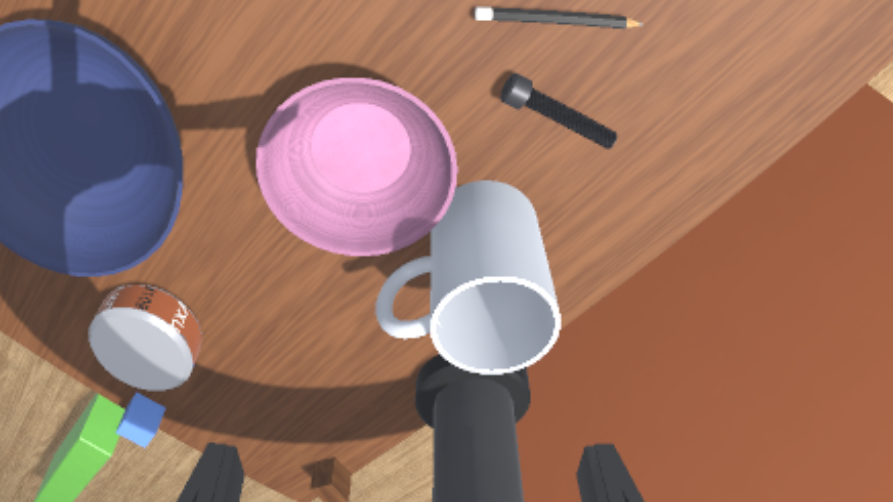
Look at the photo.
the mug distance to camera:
395 mm.
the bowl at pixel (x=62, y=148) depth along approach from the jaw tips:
273 mm.
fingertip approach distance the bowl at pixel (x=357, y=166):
268 mm.
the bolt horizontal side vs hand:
Right.
